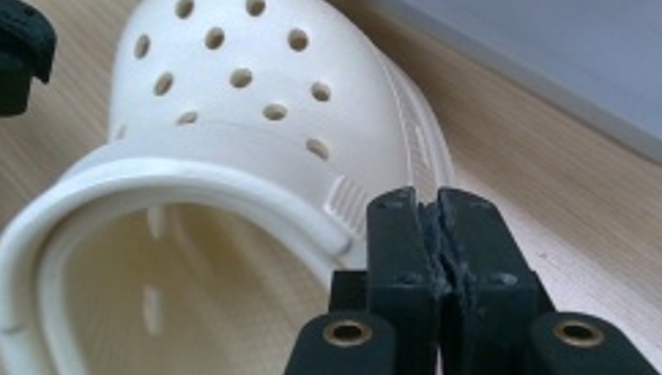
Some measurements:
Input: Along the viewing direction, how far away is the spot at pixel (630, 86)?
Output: 0.195 m.
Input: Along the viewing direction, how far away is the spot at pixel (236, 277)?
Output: 0.217 m.
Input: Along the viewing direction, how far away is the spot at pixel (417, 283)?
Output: 0.076 m.
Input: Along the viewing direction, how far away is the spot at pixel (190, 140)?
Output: 0.109 m.
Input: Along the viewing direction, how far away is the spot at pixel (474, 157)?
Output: 0.214 m.
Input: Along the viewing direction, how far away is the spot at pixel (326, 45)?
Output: 0.181 m.
